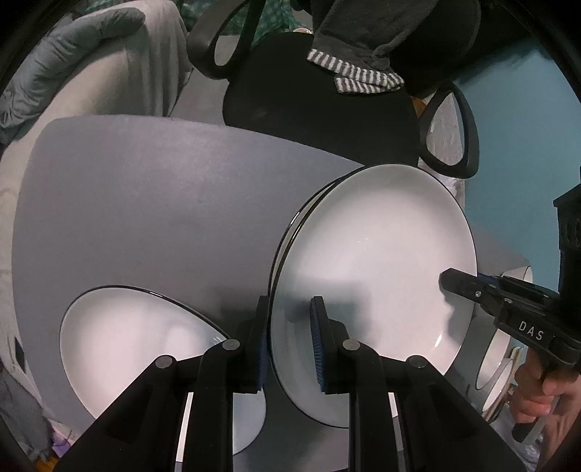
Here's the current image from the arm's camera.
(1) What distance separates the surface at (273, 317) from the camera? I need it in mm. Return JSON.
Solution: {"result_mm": 104}
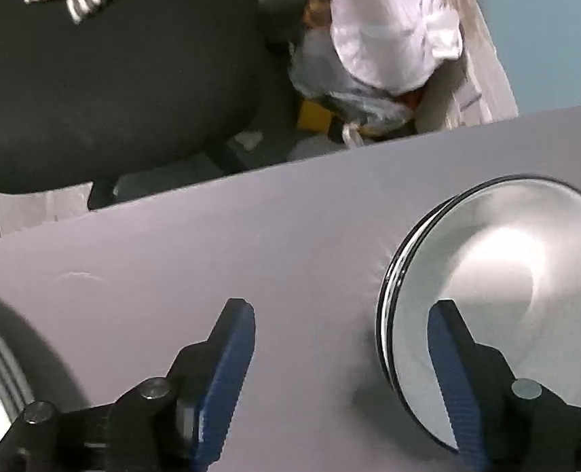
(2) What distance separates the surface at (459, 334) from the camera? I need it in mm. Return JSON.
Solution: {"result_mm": 99}
